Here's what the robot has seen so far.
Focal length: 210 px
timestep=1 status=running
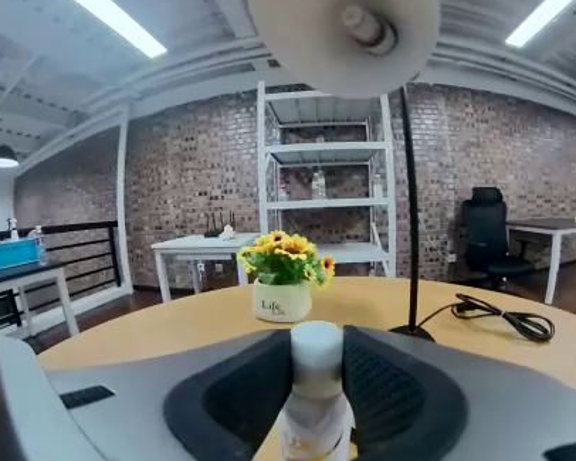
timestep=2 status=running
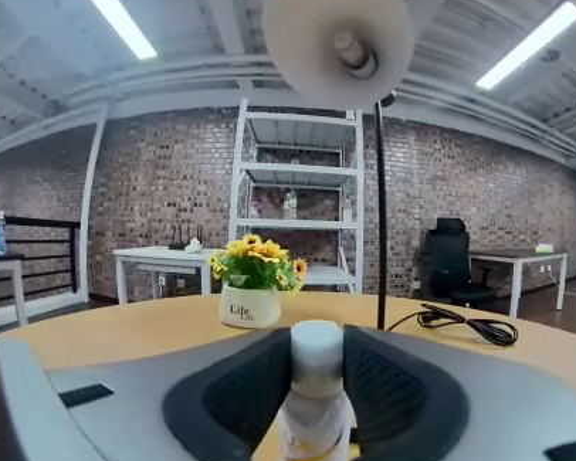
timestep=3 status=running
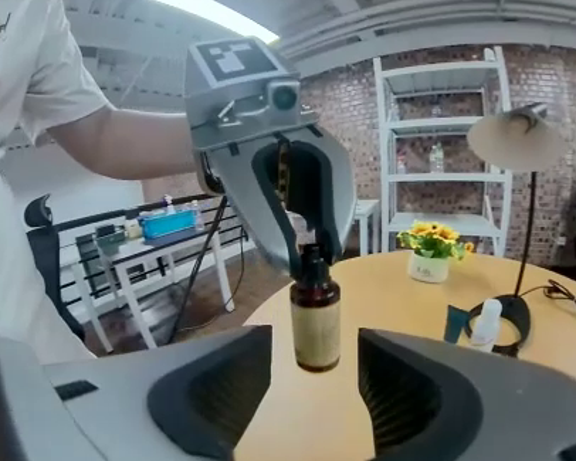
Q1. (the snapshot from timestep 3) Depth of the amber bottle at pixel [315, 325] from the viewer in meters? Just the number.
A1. 0.10

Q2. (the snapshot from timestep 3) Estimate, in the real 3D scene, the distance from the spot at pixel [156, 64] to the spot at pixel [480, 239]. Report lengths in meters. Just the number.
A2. 4.71

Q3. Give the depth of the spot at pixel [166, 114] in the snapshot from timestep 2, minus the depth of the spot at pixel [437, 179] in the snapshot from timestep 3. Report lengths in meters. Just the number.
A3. 0.99

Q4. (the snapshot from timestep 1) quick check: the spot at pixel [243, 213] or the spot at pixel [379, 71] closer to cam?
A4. spot at pixel [379, 71]

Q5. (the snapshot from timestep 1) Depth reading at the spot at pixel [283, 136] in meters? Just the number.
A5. 2.18

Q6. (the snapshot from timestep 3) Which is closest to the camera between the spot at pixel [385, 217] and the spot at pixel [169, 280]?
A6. spot at pixel [385, 217]

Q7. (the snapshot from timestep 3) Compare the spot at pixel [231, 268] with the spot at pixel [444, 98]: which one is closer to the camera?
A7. spot at pixel [444, 98]

